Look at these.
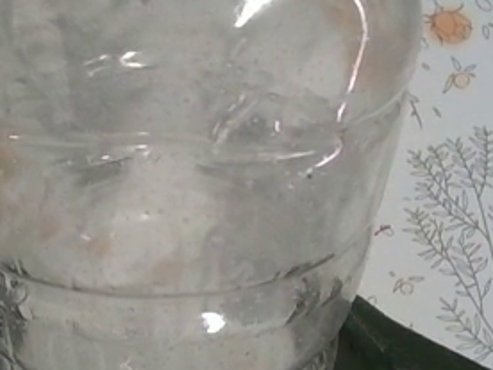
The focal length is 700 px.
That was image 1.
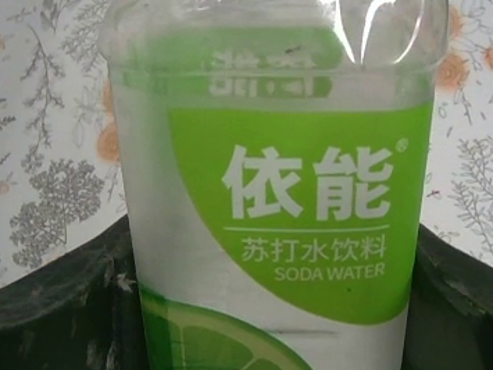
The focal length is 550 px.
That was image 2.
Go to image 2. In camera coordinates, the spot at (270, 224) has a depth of 0.087 m.
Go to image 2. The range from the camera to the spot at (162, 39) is 0.080 m.
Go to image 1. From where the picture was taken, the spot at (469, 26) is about 0.383 m away.
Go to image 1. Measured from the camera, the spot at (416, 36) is 0.384 m away.
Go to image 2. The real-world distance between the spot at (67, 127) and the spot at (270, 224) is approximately 0.366 m.
